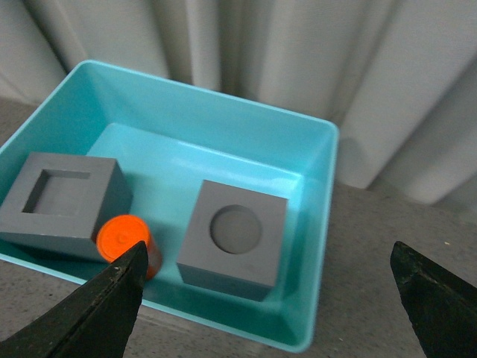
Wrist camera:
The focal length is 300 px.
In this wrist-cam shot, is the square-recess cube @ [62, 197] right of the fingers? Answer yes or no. no
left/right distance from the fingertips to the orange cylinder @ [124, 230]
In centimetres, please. Roughly 11.3 centimetres to the left.
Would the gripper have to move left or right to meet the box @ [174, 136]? I'm going with left.
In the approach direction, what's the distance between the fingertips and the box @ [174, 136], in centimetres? About 32.2 centimetres along the axis.
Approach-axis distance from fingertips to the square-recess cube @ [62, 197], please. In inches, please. Approx. 6.7 inches.
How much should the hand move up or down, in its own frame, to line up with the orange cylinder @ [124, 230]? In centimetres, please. For the arm to point straight at the orange cylinder @ [124, 230], its up/down shift in the gripper's own frame is 10.3 centimetres down.
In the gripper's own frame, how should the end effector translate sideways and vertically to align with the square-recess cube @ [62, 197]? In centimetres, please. You'd move 18.5 centimetres to the left and 9.0 centimetres down.
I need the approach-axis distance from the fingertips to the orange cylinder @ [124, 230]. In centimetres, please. Still 13.6 centimetres.
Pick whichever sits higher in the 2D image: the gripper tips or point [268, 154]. In the 2D image, point [268, 154] appears higher than the gripper tips.
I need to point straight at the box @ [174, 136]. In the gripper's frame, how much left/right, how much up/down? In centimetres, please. The in-plane displacement from the gripper axis to the box @ [174, 136] amounts to 10.0 centimetres to the left and 8.4 centimetres down.
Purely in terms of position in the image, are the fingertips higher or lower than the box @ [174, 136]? In the image, the fingertips appear lower than the box @ [174, 136].
